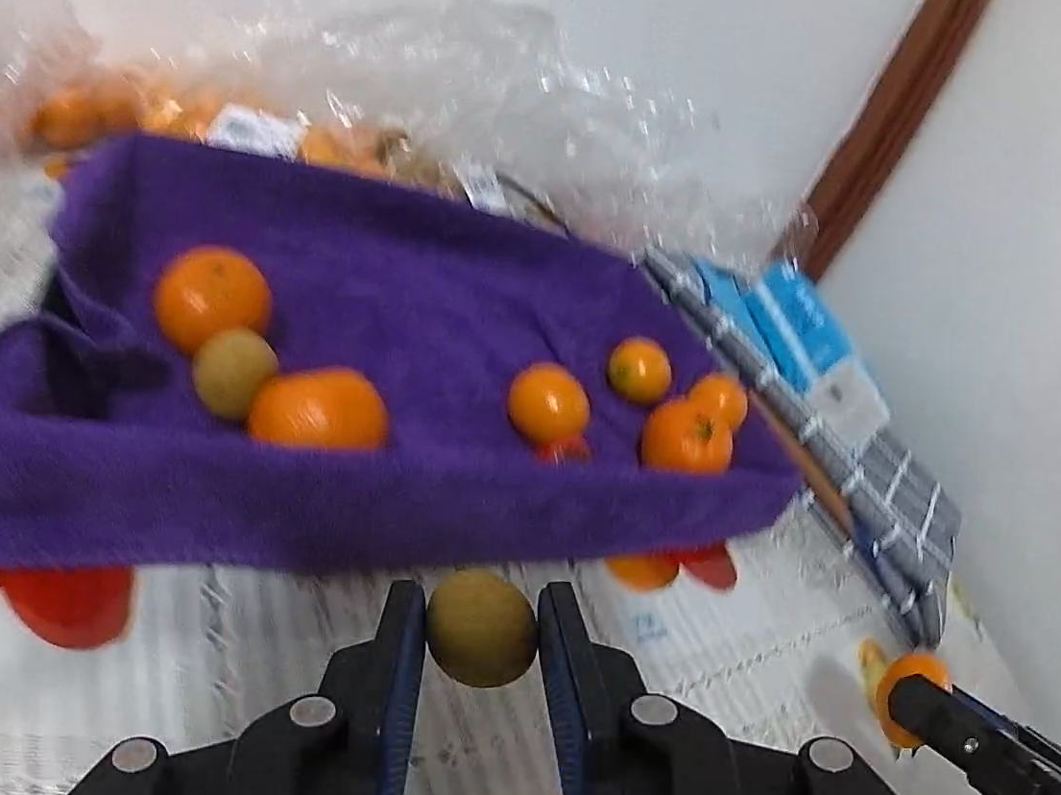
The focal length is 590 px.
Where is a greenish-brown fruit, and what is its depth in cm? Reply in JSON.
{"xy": [482, 626], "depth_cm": 11.2}
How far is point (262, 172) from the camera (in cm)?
26.0
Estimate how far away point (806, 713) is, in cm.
20.4
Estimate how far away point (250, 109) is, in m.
0.308
